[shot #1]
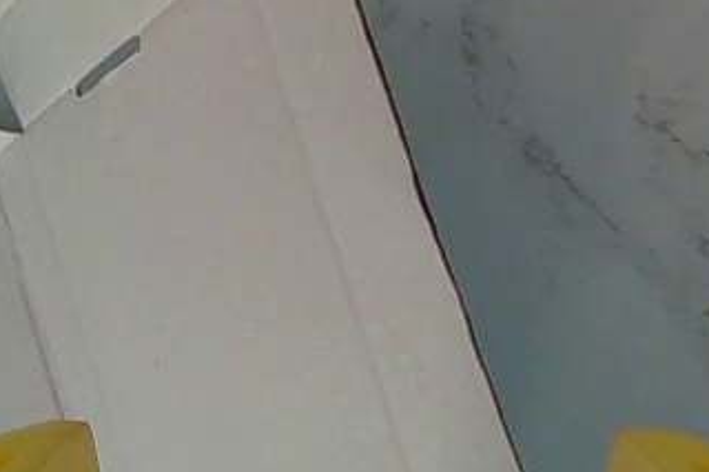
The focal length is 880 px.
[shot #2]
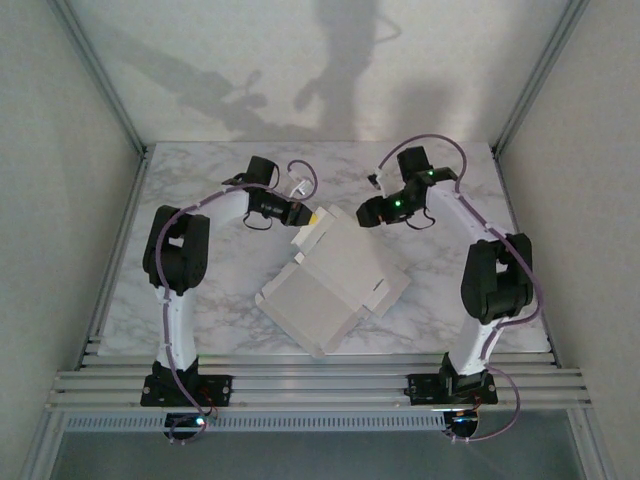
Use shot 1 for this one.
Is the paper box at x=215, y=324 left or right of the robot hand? Left.
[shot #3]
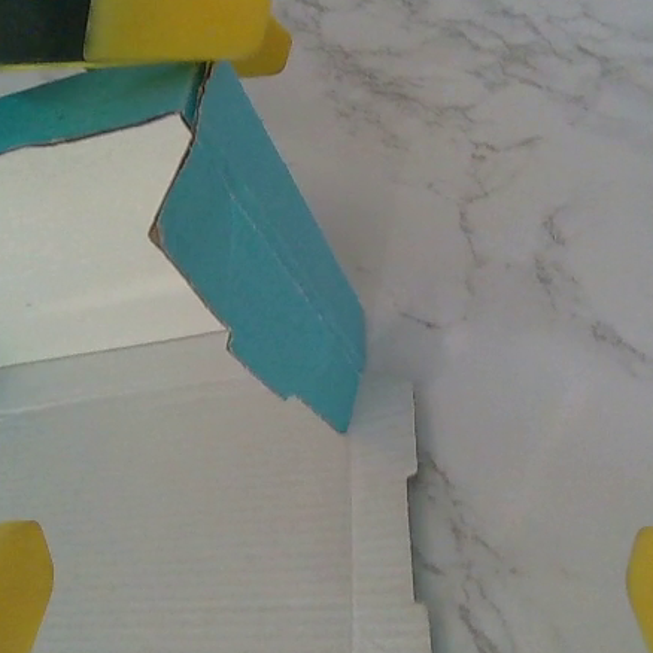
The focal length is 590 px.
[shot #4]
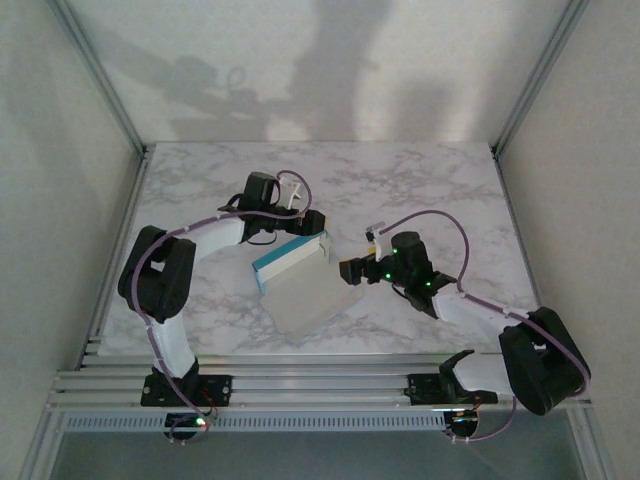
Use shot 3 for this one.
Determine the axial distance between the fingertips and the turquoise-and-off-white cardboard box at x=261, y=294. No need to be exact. Approximately 3 in.
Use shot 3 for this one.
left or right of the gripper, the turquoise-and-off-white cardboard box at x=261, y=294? Left.
